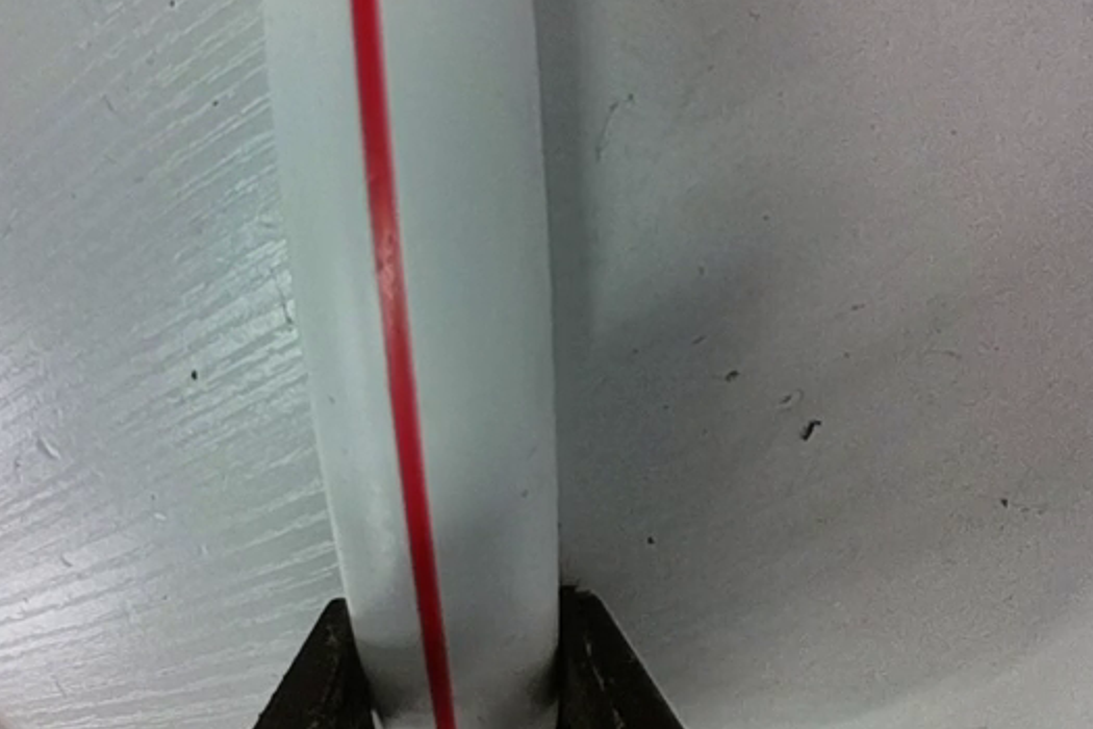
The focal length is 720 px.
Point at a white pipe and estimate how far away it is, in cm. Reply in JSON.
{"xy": [407, 88], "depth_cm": 6.6}
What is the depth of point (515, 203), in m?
0.071
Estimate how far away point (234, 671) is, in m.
0.108
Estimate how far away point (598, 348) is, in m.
0.085
